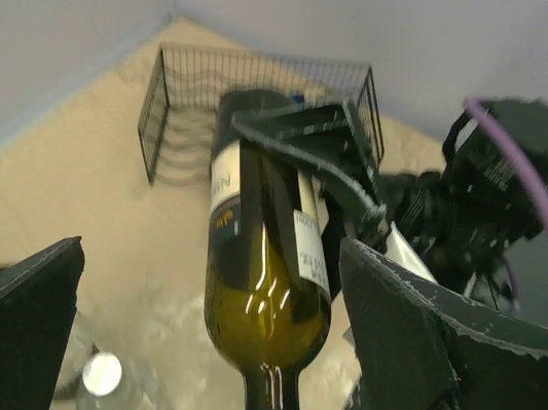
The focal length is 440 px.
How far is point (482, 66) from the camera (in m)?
0.755
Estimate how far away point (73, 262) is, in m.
0.137
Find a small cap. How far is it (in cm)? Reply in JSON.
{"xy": [101, 373], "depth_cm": 36.8}
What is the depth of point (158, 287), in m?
0.663
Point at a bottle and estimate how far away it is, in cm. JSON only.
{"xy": [267, 288], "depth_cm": 23.9}
